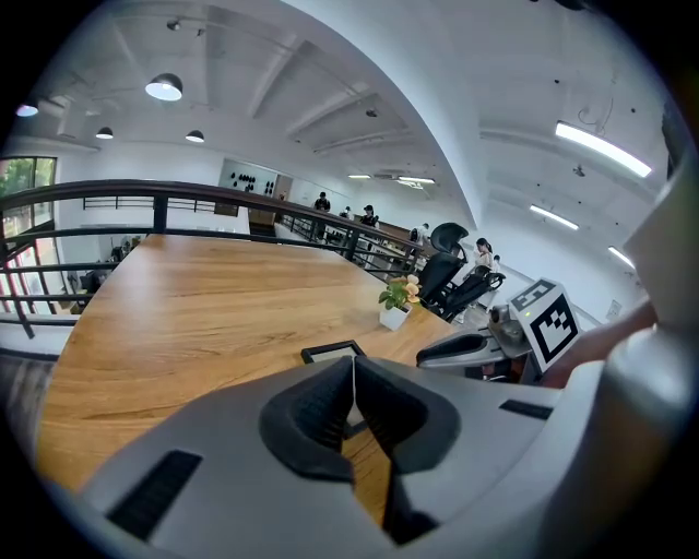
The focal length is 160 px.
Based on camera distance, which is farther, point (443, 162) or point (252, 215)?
point (252, 215)

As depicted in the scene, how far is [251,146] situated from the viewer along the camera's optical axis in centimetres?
384.1

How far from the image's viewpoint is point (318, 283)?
21.81 inches

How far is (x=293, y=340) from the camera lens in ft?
0.942

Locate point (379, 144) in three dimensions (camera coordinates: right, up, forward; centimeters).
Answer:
(80.7, 366.1, 376.4)

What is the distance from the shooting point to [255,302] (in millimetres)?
342

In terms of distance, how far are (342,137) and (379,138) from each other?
113.0 centimetres

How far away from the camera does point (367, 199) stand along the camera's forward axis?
5532mm

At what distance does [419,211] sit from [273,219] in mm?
4967

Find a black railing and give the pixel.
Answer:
(165, 193)

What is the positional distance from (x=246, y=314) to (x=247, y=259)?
1.050ft

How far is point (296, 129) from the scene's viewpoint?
12.312 ft

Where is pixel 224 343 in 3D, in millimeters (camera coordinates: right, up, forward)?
(-204, -107, 219)

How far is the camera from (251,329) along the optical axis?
10.69 inches

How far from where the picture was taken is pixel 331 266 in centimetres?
77.1

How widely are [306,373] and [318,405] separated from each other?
18 millimetres

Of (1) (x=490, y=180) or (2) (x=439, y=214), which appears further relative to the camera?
(2) (x=439, y=214)

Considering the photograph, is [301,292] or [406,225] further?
[406,225]
